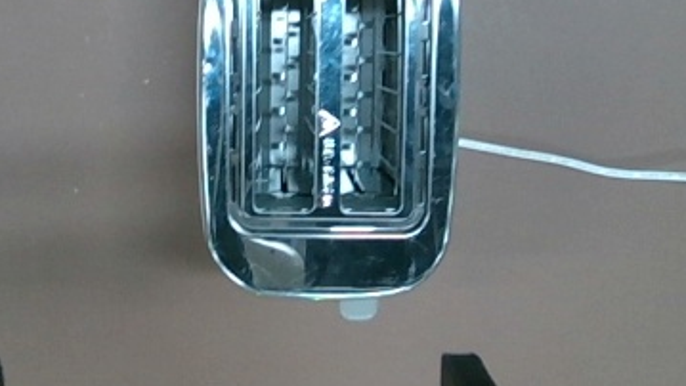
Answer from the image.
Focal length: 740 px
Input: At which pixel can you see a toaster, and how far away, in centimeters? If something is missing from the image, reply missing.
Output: (331,117), 43.8 cm
